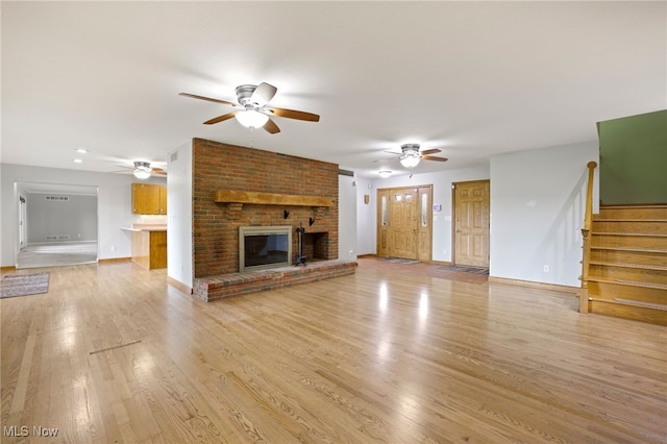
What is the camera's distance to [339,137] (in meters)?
4.43

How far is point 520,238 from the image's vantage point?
17.7 ft

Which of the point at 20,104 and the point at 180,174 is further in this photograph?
the point at 180,174

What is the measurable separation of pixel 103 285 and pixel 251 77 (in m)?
4.99

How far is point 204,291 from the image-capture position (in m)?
4.22

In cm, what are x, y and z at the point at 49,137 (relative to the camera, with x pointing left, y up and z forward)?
(427, 128, 437)

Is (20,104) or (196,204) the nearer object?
(20,104)

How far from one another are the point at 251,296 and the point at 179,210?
6.67ft

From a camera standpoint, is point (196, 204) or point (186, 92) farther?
point (196, 204)

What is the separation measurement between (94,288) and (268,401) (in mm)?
4788

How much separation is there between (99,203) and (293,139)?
6.40 m

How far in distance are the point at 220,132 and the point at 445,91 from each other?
3093 mm

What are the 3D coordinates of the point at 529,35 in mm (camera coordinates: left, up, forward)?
(-1317, 1247, 1949)

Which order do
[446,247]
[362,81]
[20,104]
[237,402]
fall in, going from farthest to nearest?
[446,247], [20,104], [362,81], [237,402]

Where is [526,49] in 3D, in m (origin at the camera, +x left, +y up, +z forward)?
(-1.40, 1.25, 2.11)

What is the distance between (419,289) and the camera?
494 cm

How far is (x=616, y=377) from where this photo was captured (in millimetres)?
2217

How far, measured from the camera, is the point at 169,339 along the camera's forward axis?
2914 millimetres

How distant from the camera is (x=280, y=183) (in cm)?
572

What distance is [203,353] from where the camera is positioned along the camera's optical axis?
2590 mm

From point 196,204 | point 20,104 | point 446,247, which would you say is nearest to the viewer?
point 20,104

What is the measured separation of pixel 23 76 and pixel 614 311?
667cm

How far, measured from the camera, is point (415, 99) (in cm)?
301
